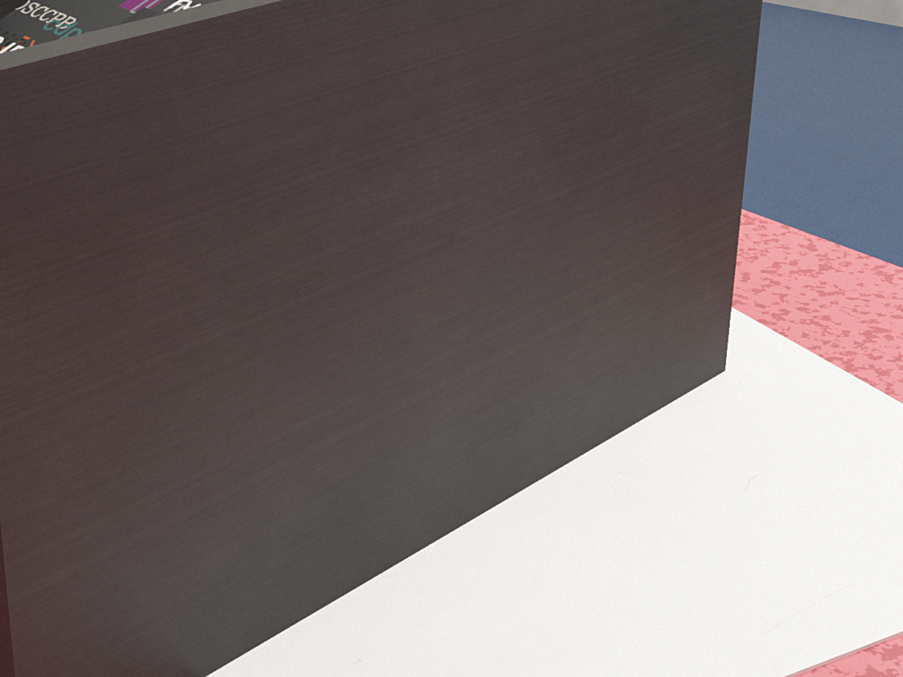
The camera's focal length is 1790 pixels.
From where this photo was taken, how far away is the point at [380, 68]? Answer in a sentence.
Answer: The point at [380, 68] sits about 44.0 cm away.
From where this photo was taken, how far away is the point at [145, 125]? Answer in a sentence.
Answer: The point at [145, 125] sits about 38.7 cm away.
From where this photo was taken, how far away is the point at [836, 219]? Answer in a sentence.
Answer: The point at [836, 219] sits about 299.3 cm away.
